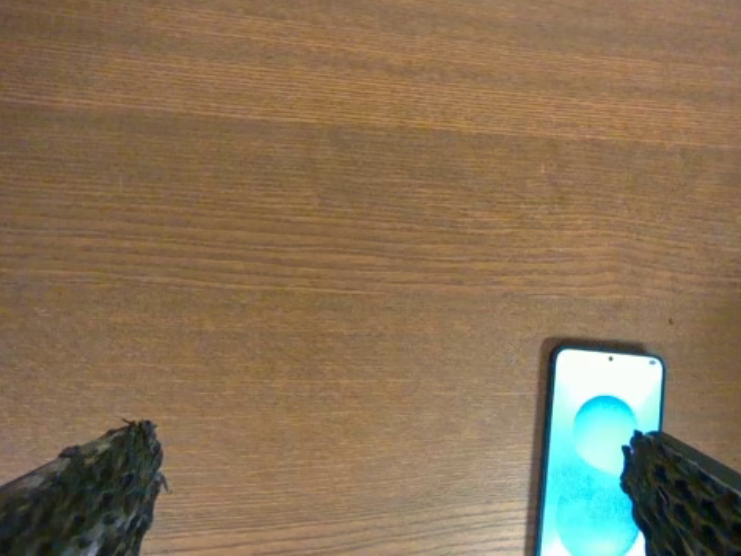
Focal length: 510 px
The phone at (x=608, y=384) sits 26.6 cm from the gripper's fingertips.
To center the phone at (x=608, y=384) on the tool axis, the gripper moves 13.2 cm to the right and 13.2 cm down.
